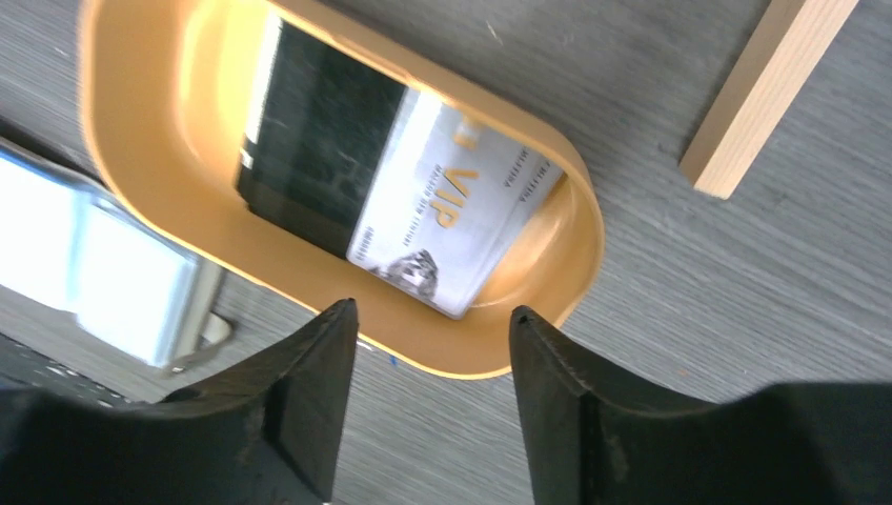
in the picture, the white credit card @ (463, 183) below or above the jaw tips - Above.
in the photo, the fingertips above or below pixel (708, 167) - Below.
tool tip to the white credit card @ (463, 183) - 5.4 centimeters.
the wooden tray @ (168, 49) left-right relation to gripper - Left.
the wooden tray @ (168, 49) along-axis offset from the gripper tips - 9.2 centimeters.
